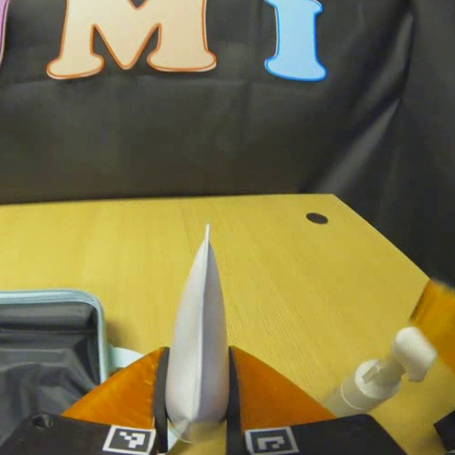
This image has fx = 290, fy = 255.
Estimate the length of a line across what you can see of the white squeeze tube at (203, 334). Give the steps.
Actual span ≈ 2.1 cm
Edge pixels: (173, 333), (226, 335)
Span in pixels = sqrt((226 - 173)^2 + (335 - 333)^2) = 53 px
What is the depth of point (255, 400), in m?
0.09
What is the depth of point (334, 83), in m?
0.59
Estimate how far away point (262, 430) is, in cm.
6.4
